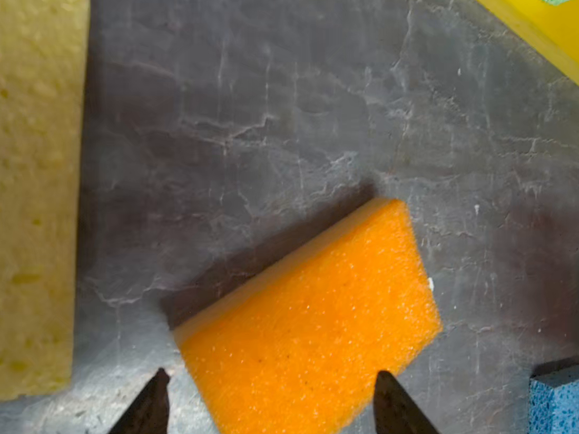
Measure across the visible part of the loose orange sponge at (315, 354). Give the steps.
Real span ≈ 11.4 cm
Edges: (213, 422), (429, 279)
Apparent span = √((429 − 213)² + (422 − 279)²) = 259 px
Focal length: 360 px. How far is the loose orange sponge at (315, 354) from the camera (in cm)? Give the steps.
Distance = focal length × real span ÷ apparent span = 360 × 11.4 ÷ 259 = 15.8 cm
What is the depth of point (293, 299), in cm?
14.2
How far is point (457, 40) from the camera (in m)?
0.214
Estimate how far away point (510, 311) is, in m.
0.243
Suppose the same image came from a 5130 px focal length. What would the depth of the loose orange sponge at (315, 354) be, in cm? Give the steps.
Distance = focal length × real span ÷ apparent span = 5130 × 11.4 ÷ 259 = 225.8 cm
